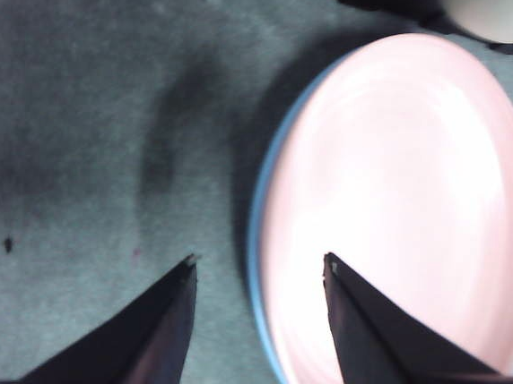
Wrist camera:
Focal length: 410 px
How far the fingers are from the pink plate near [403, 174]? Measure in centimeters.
13.7cm

